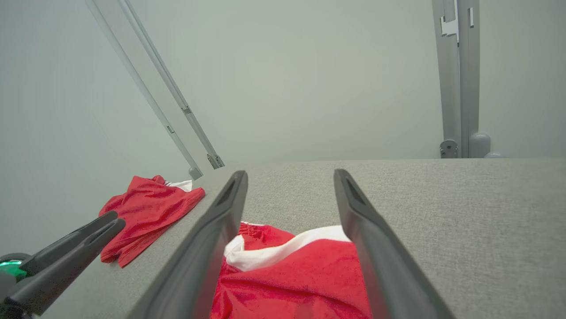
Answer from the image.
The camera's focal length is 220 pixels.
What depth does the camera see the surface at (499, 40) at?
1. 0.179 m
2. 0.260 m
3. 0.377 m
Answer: 3
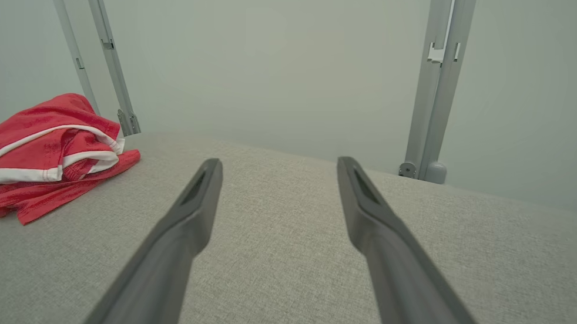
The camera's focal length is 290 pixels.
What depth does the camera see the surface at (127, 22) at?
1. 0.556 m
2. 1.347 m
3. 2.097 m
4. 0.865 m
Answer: 4
